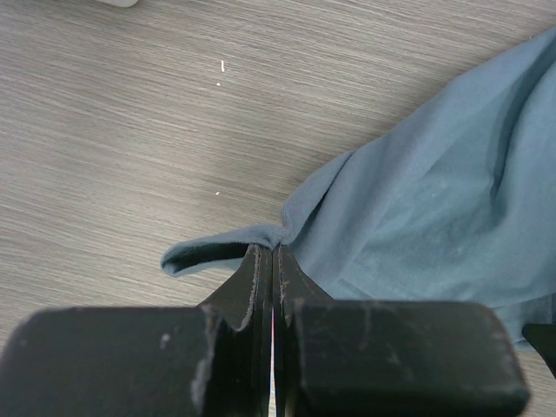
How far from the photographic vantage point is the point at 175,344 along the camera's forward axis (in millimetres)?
32

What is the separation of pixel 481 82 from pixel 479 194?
10.1 centimetres

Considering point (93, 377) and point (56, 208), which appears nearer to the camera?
point (93, 377)

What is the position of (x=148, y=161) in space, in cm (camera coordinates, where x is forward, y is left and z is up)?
(31.5, 12.1, 4.6)

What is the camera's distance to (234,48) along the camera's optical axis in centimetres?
31.8

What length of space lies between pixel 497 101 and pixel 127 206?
14.02 inches

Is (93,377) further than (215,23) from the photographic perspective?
No

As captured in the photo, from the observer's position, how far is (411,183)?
299mm

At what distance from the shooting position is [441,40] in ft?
1.053

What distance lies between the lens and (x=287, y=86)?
12.52 inches

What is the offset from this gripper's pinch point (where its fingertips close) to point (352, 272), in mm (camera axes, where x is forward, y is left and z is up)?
(160, -70, -38)

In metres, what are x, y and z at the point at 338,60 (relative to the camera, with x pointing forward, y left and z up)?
(0.319, -0.056, 0.141)

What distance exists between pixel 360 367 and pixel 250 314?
4.6 centimetres

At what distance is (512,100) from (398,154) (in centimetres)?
12.6

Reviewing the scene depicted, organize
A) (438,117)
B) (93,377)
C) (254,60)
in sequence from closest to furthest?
(93,377)
(438,117)
(254,60)

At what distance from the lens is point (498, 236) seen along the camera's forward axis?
11.93 inches

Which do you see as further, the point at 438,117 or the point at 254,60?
the point at 254,60

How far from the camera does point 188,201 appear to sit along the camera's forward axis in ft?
1.031

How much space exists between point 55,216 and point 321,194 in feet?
0.806

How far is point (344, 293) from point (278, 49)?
0.235 m

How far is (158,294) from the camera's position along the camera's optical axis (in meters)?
0.312

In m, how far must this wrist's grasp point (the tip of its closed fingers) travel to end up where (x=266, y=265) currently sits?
0.034

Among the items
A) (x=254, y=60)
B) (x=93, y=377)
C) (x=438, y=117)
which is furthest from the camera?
(x=254, y=60)

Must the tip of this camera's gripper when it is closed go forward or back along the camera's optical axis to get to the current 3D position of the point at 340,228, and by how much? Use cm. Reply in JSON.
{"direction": "forward", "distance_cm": 15.1}

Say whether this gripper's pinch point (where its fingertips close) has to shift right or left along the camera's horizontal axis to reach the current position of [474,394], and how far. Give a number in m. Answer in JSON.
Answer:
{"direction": "right", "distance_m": 0.021}

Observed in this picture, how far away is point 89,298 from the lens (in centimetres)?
31.1

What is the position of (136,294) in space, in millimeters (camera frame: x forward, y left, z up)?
(312, 131, -78)
